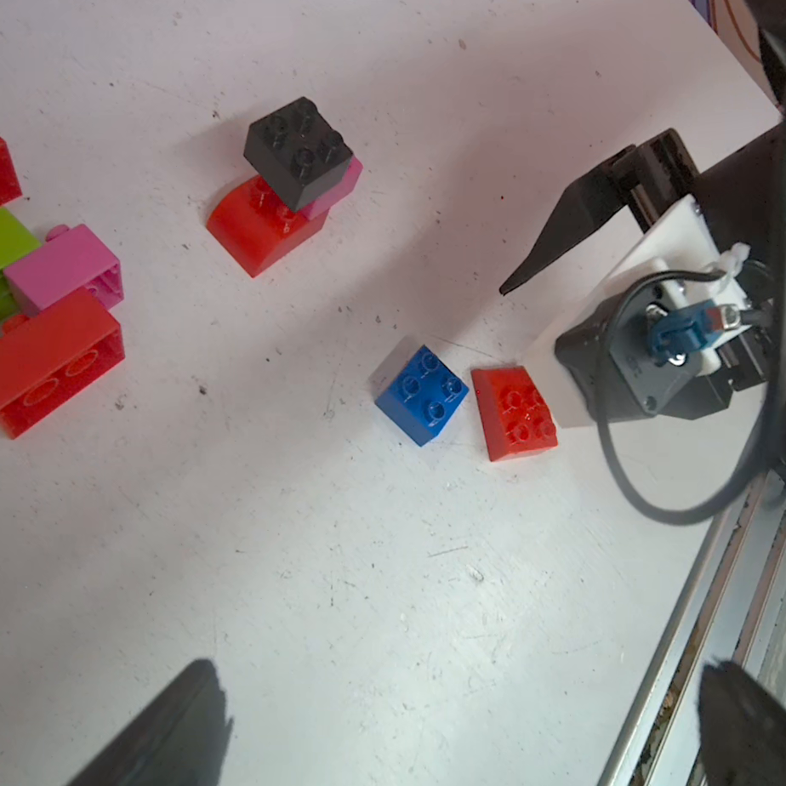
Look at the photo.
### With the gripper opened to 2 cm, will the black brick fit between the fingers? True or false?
false

